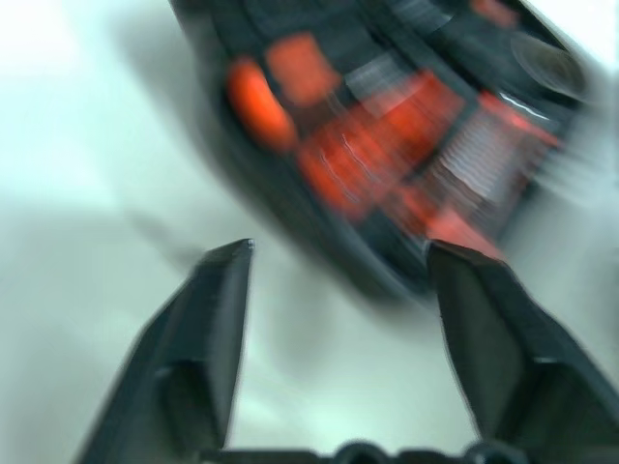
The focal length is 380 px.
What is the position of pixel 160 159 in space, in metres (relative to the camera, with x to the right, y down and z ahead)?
(-0.052, -0.026, 0.134)

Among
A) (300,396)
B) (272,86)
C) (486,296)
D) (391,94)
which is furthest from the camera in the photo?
(391,94)

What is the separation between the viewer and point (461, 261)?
0.08 meters

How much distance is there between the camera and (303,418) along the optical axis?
0.12 m

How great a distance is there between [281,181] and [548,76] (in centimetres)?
19.1

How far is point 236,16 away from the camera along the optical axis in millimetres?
146

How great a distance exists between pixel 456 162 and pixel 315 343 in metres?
0.10

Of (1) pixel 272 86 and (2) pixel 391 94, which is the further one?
(2) pixel 391 94

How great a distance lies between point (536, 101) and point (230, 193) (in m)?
0.18

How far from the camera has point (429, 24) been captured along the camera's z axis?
20.3cm

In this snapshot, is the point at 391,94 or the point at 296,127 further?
the point at 391,94

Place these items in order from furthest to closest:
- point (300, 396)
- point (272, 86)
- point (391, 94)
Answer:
1. point (391, 94)
2. point (272, 86)
3. point (300, 396)

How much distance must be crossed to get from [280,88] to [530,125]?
139 mm

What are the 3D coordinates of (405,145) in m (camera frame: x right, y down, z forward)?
(0.042, -0.038, 0.165)

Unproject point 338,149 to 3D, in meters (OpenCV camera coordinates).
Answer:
(0.012, -0.033, 0.151)

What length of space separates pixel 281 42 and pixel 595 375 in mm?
150

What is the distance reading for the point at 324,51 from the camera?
0.550 ft

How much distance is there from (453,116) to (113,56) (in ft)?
0.49

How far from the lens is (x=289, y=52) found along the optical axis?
155mm

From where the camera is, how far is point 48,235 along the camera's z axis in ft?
0.37

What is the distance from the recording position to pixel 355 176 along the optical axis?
15.0 centimetres

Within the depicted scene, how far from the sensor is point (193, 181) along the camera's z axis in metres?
0.14

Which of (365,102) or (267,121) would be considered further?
(365,102)
